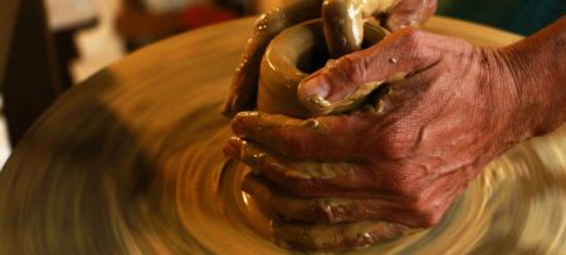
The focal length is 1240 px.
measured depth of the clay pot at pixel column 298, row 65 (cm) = 75
